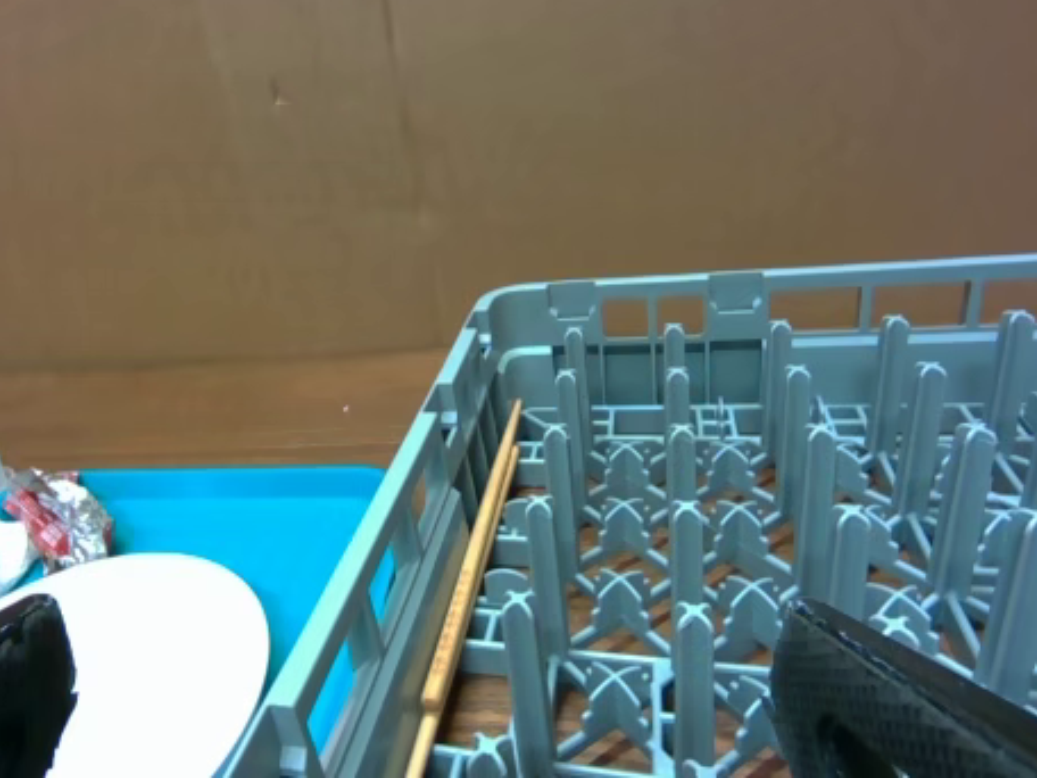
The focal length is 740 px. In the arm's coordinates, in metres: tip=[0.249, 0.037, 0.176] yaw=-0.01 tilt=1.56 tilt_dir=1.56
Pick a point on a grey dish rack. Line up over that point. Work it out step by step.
Grey dish rack: pixel (731, 415)
Going straight down, the gripper lands: below the picture
Offset right in the picture ≈ 0.160 m
Offset up in the picture ≈ 0.315 m
Picture right, in the arm's axes = (cos(yaw), sin(yaw)) = (cos(-0.01), sin(-0.01)) = (1.000, -0.010)
Picture up, in the arm's axes = (-sin(yaw), cos(yaw)) = (0.010, 1.000)
Move = offset right * picture right + offset up * picture up = 0.160 * (1.000, -0.010) + 0.315 * (0.010, 1.000) = (0.163, 0.313) m
Target = tip + move = (0.249, 0.037) + (0.163, 0.313) = (0.412, 0.350) m
Length of the move = sqrt(0.163^2 + 0.313^2) = 0.353 m
Already lined up (within 0.02 m)? 0.353 >= 0.02, so no
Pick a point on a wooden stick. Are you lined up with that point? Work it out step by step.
Wooden stick: pixel (503, 469)
Going straight down, the gripper lands: below the picture
Offset right in the picture ≈ 0.021 m
Offset up in the picture ≈ 0.271 m
Picture right, in the arm's axes = (cos(yaw), sin(yaw)) = (cos(-0.01), sin(-0.01)) = (1.000, -0.010)
Picture up, in the arm's axes = (-sin(yaw), cos(yaw)) = (0.010, 1.000)
Move = offset right * picture right + offset up * picture up = 0.021 * (1.000, -0.010) + 0.271 * (0.010, 1.000) = (0.024, 0.271) m
Target = tip + move = (0.249, 0.037) + (0.024, 0.271) = (0.273, 0.308) m
Length of the move = sqrt(0.024^2 + 0.271^2) = 0.272 m
Lined up (within 0.02 m)? 0.272 >= 0.02, so no
